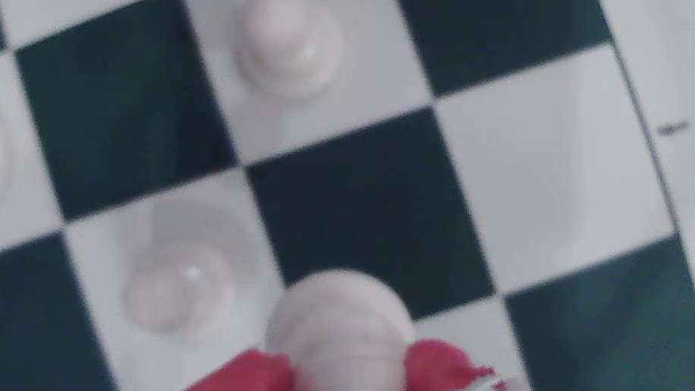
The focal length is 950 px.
Q: From this vantage point, how far off is point 324,139? In cm, please. Answer in JSON.
A: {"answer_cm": 17.3}
Q: How far into the scene is point 130,24, counting from the camera? In cm, please. Answer in JSON.
A: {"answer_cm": 17.6}
Q: How far is it from point 130,24 over to point 569,368? In cm, please. Answer in JSON.
A: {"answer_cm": 10.6}
Q: Depth of point 69,125 from the viewer? In cm, please. Answer in JSON.
A: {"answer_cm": 17.6}
Q: what's the real distance point 324,139 to point 506,46
In cm, please. Answer in JSON.
A: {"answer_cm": 3.8}
Q: I'd like the distance from the camera to point 569,368. In cm, please. Answer in JSON.
A: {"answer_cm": 17.0}
Q: What's the depth of point 477,36 in this frame? In cm, please. Answer in JSON.
A: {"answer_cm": 17.2}
